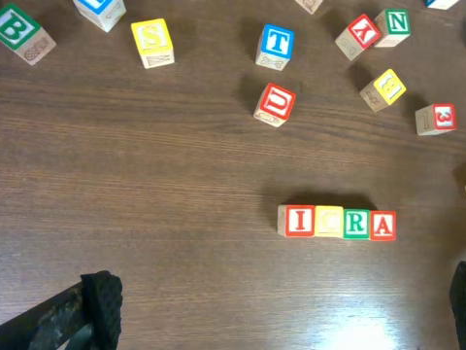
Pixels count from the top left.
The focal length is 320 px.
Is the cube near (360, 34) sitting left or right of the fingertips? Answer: Right!
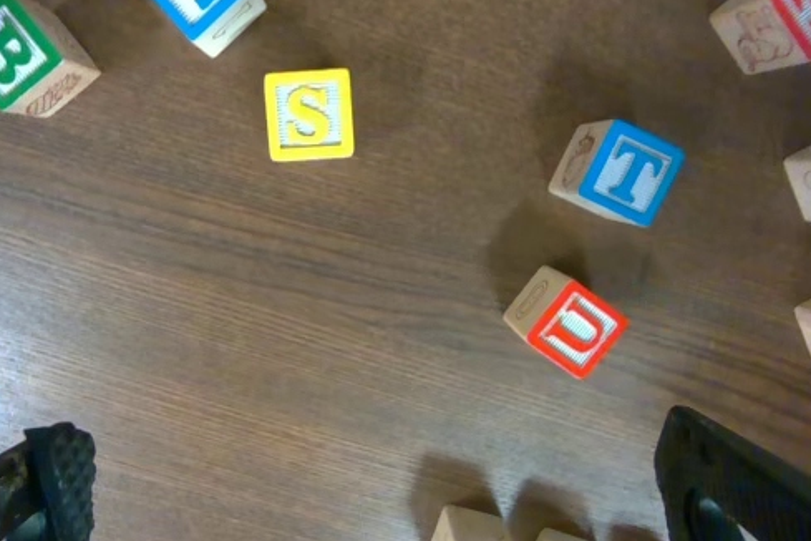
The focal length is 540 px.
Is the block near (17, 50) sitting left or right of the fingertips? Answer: Left!
